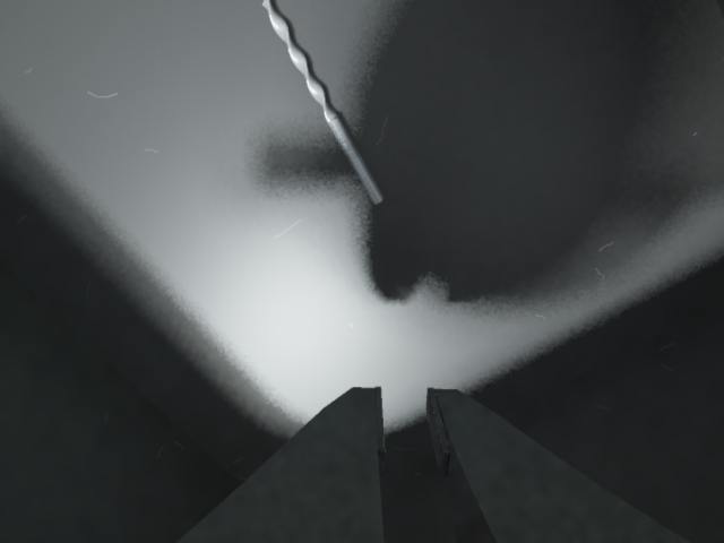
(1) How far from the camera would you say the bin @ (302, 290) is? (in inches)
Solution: I'd say 4.5 inches.
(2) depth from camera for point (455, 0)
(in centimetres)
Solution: It's about 8.7 centimetres away.
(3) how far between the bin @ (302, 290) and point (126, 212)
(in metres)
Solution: The distance is about 0.053 metres.
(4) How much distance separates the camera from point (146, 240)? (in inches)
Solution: About 4.3 inches.
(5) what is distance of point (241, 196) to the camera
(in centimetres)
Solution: Around 10.4 centimetres.
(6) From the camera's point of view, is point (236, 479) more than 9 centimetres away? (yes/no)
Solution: Yes
